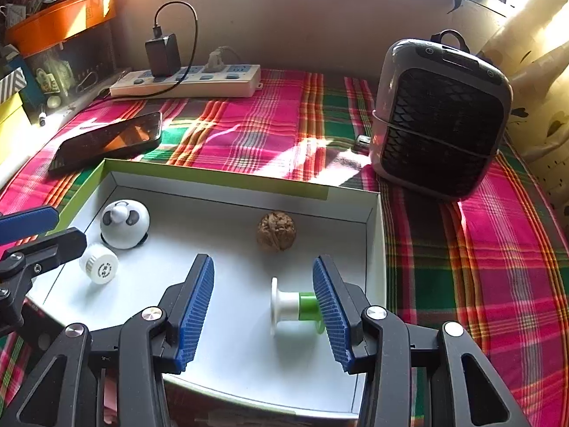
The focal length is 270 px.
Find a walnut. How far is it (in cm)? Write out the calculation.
Position in the image: (276, 232)
Edge pixels: (276, 211), (276, 251)
Apparent size = 251 - 211 = 40 px
Real size ≈ 2.8 cm
Distance from the camera = focal length × real size / apparent size = 270 × 2.8 / 40 = 18.9 cm
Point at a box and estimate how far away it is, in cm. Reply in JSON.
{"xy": [200, 210], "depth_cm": 22.0}
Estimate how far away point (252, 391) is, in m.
0.125
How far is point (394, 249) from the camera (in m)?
0.188
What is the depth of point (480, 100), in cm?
14.2
